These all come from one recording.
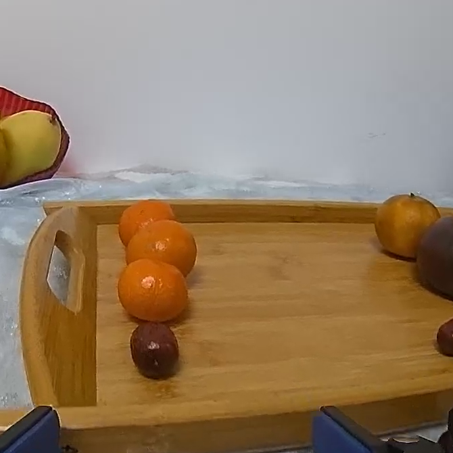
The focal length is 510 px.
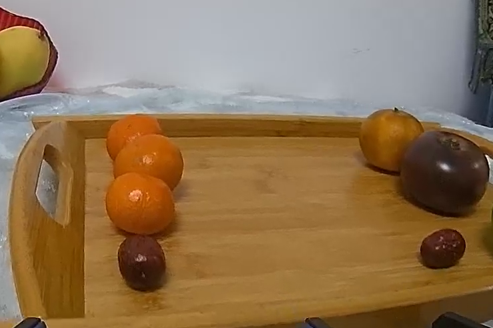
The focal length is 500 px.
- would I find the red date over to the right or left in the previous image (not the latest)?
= left
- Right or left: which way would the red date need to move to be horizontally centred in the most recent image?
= right
